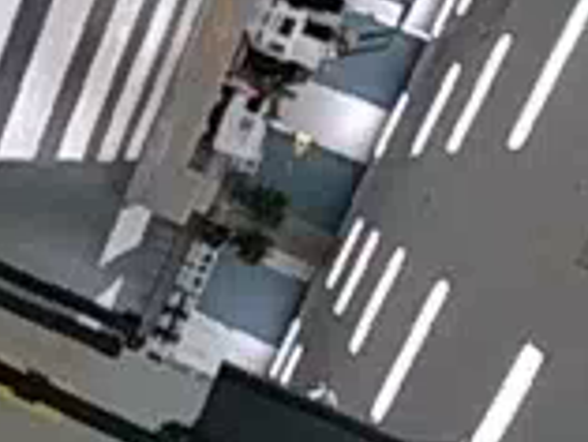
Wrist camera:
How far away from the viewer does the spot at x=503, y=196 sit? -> Roughly 6418mm from the viewpoint.
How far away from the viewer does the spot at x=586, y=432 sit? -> Roughly 3625mm from the viewpoint.
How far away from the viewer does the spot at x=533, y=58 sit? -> Roughly 7497mm from the viewpoint.
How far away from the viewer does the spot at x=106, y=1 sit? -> Roughly 3878mm from the viewpoint.
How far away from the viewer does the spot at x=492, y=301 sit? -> Roughly 5543mm from the viewpoint.
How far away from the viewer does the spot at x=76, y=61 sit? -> Roughly 3779mm from the viewpoint.
